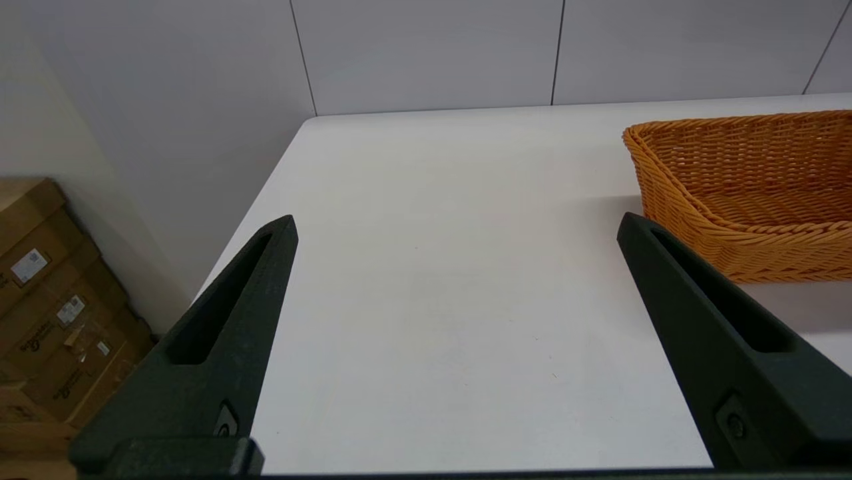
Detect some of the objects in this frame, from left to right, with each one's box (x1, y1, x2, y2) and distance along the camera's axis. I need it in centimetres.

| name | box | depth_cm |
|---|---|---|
| brown cardboard box | [0, 210, 83, 315] | 80.5 |
| brown cardboard box | [0, 178, 65, 255] | 76.7 |
| brown cardboard box | [0, 239, 99, 383] | 78.6 |
| brown cardboard box | [0, 261, 127, 378] | 92.9 |
| brown cardboard box | [0, 319, 124, 423] | 86.1 |
| brown cardboard box | [66, 342, 141, 429] | 102.0 |
| brown cardboard box | [114, 309, 153, 359] | 105.1 |
| brown wicker basket | [623, 111, 852, 283] | 46.4 |

